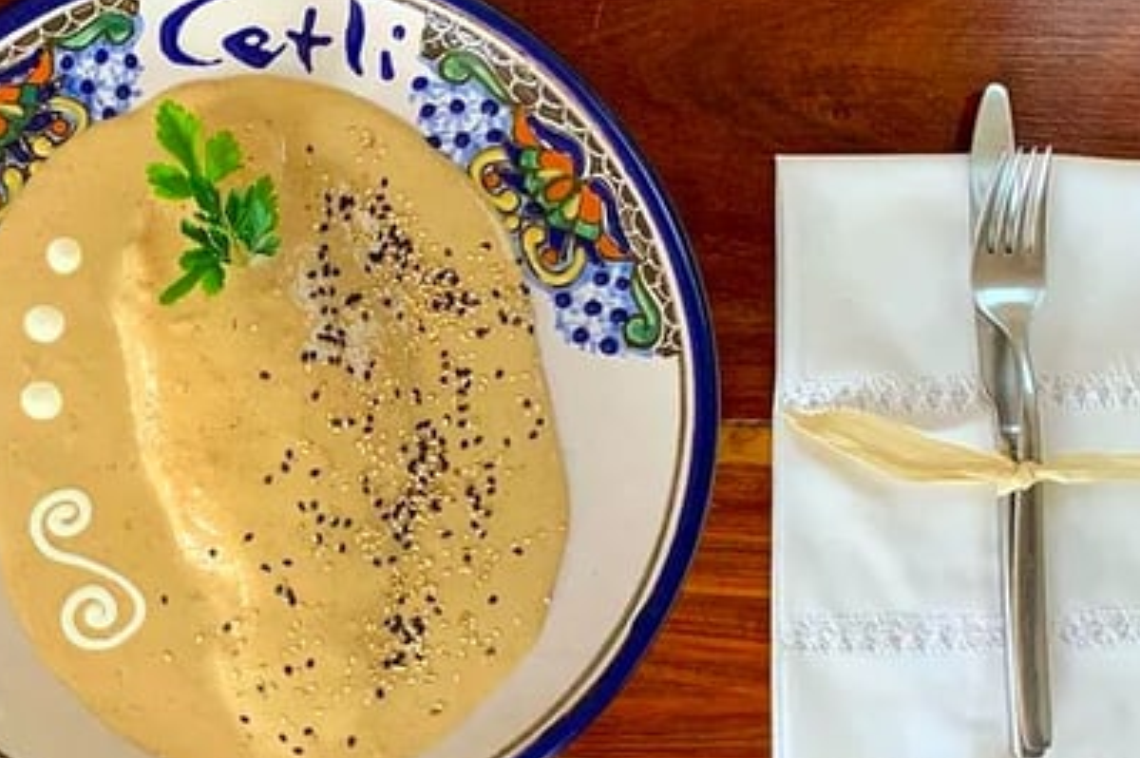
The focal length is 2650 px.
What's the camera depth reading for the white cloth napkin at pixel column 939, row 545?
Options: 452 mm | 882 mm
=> 882 mm
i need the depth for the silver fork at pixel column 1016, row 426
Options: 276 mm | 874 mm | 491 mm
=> 874 mm
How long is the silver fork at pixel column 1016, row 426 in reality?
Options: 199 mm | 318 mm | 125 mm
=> 199 mm
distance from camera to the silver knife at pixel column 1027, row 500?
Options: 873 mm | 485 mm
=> 873 mm
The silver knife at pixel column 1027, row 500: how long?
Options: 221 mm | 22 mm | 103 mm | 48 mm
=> 221 mm
